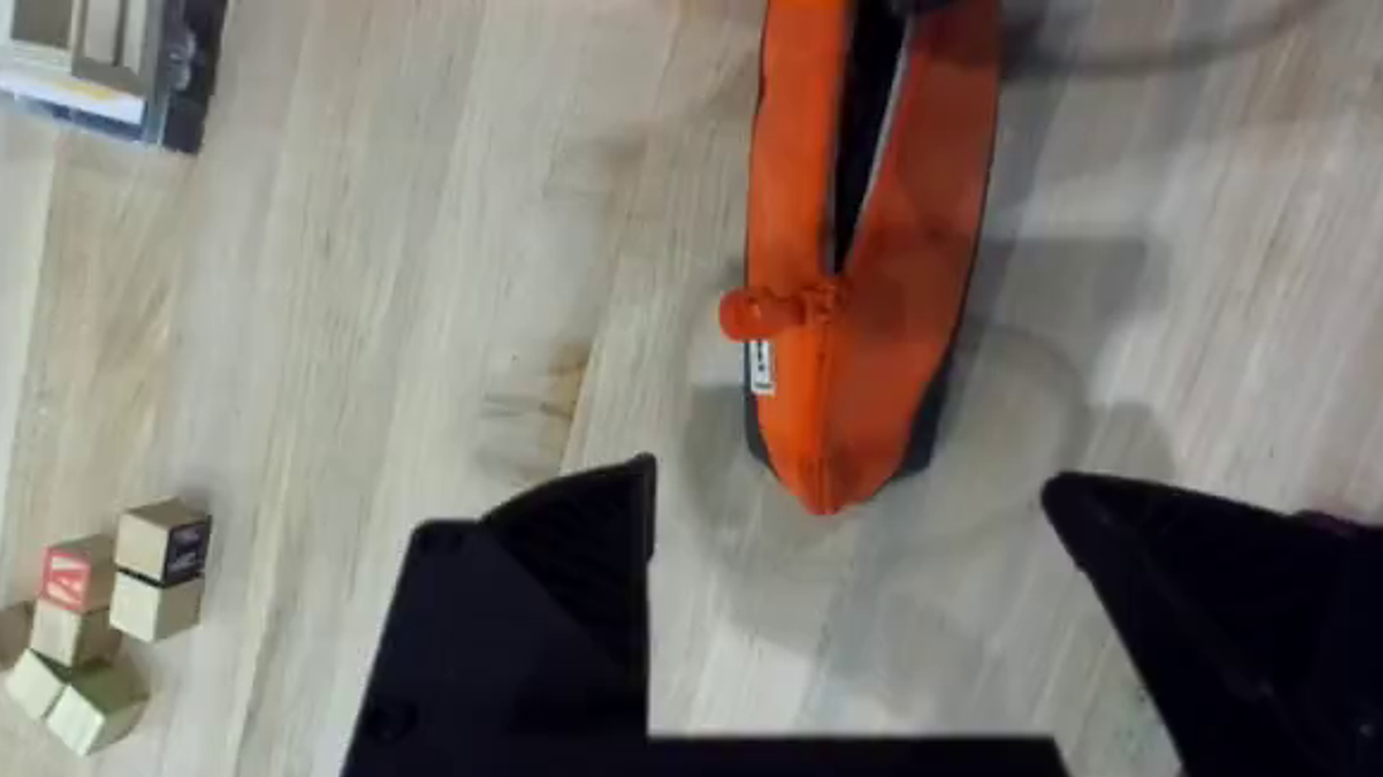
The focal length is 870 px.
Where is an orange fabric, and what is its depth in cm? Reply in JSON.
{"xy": [857, 325], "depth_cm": 28.0}
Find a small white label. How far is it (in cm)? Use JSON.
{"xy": [761, 392], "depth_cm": 33.1}
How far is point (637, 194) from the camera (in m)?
0.387
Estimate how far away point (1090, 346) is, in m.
0.345
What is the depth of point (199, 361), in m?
0.456
